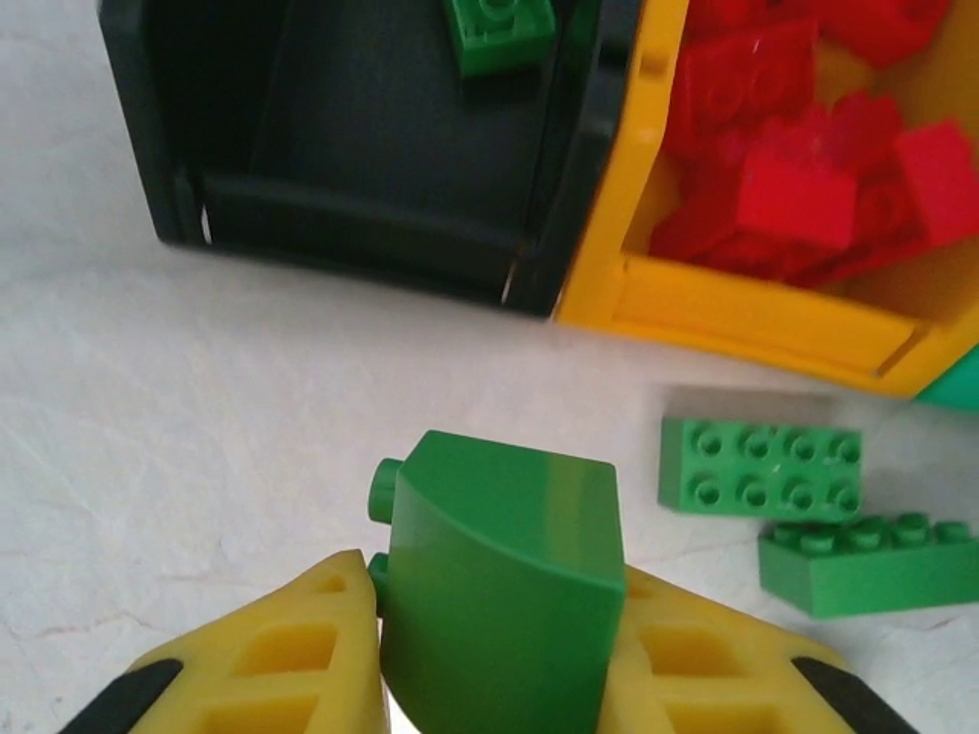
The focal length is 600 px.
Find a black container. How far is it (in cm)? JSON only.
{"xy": [308, 130], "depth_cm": 21.0}
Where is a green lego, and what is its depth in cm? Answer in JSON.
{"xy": [500, 577], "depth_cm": 6.9}
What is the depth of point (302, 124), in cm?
20.9
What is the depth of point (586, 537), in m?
0.07
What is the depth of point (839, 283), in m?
0.21
